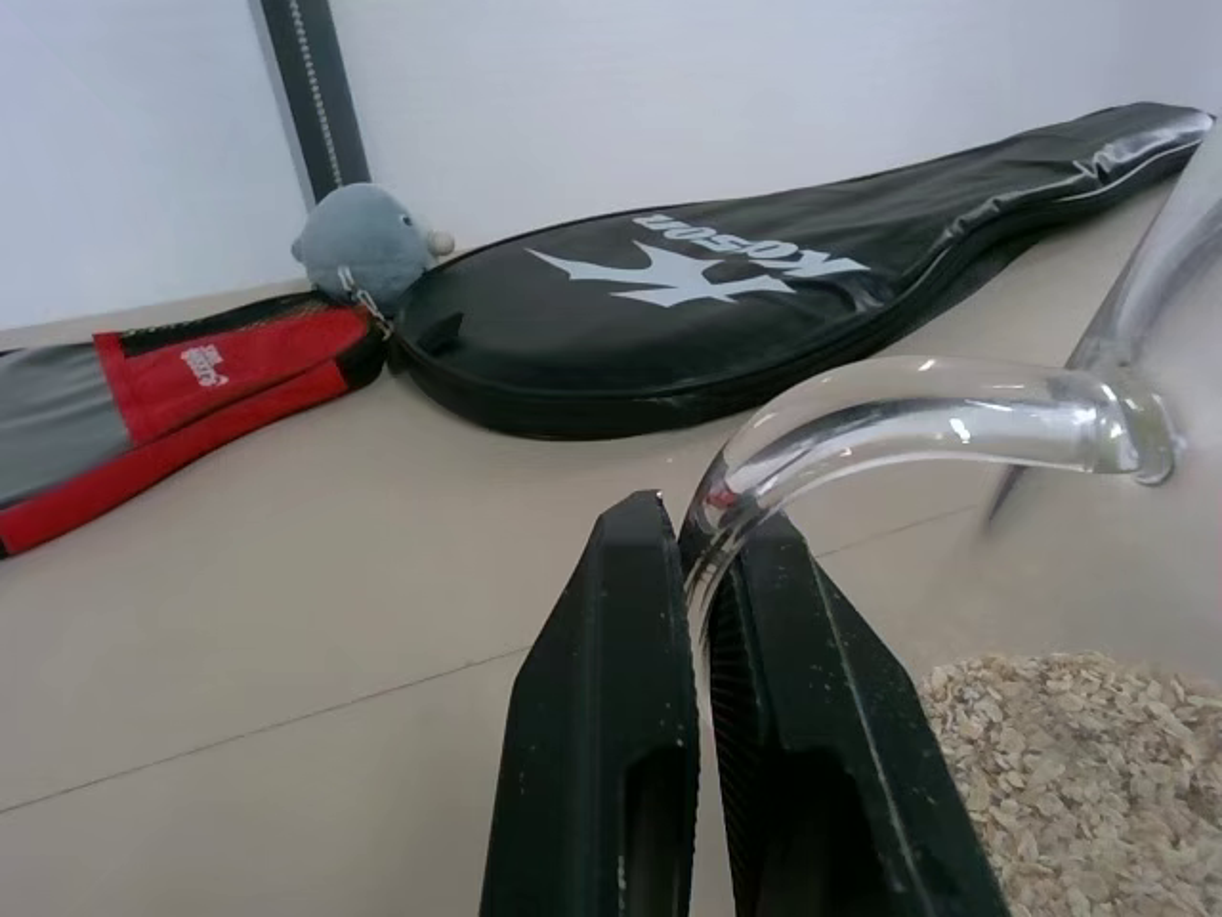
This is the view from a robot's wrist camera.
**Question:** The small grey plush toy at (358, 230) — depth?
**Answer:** I'd estimate 0.400 m.

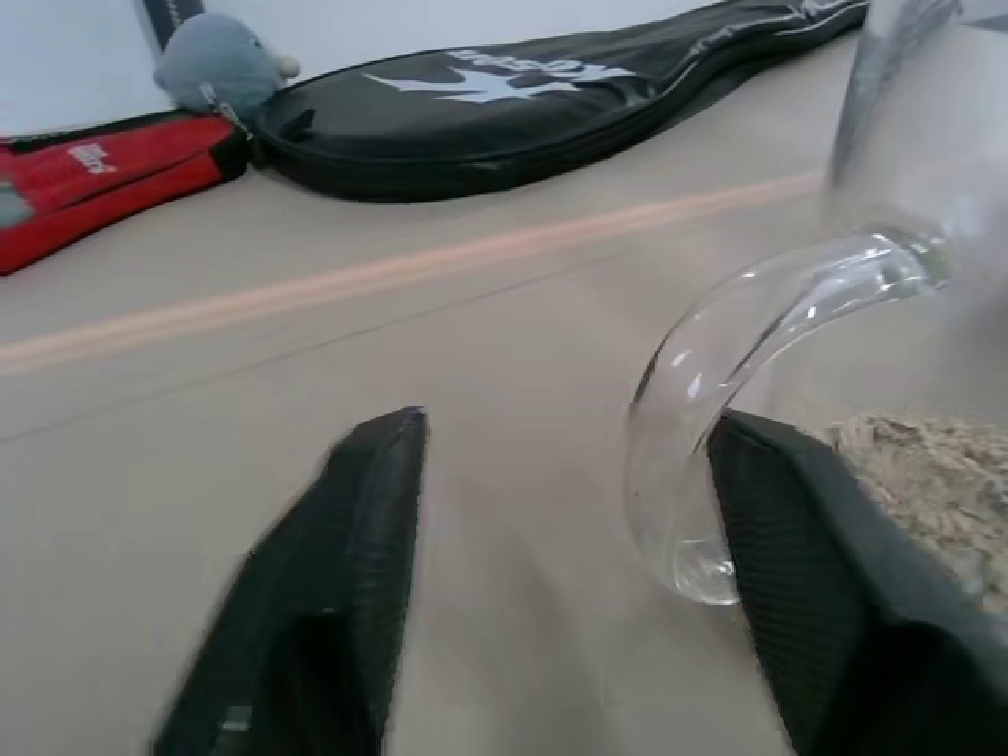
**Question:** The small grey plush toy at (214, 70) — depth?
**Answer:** I'd estimate 0.386 m.

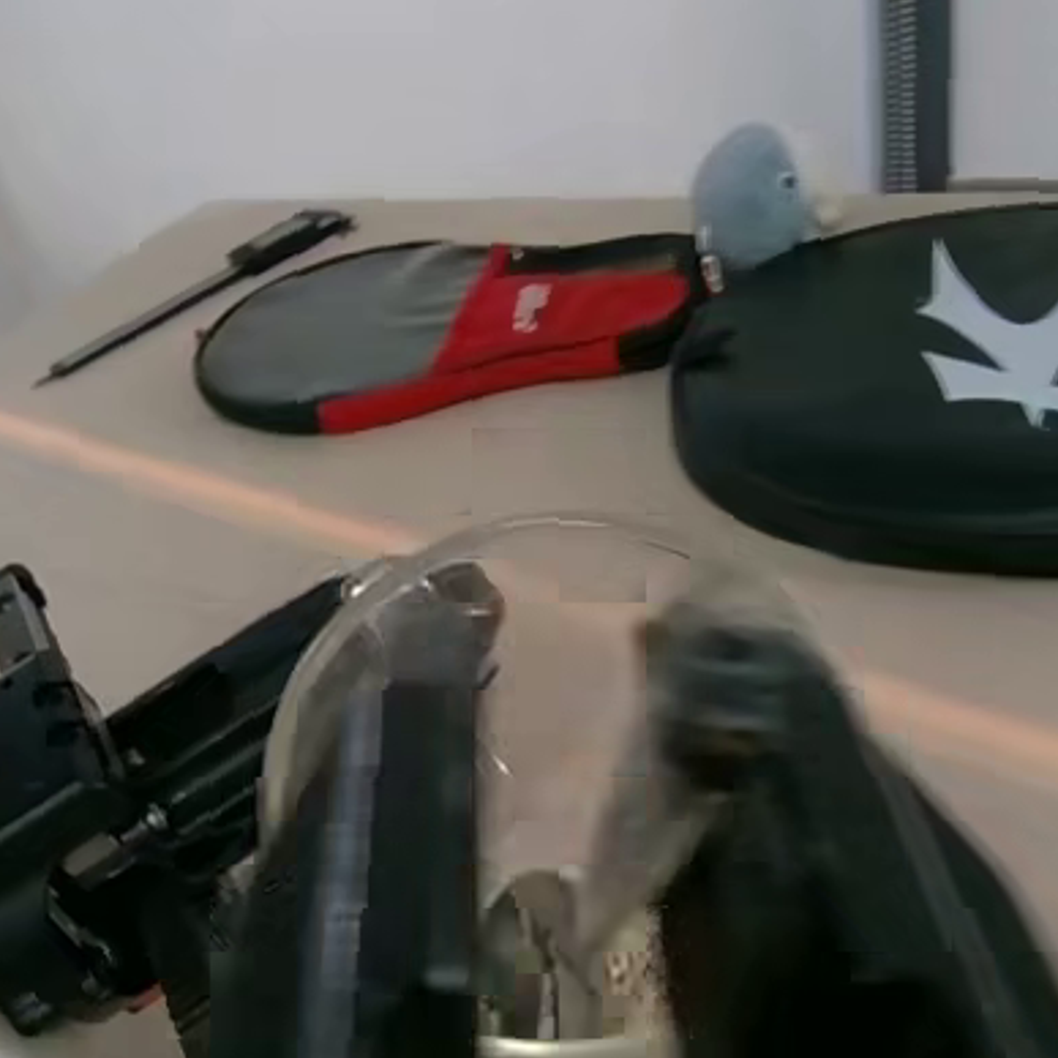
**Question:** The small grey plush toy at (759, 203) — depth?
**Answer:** I'd estimate 0.484 m.

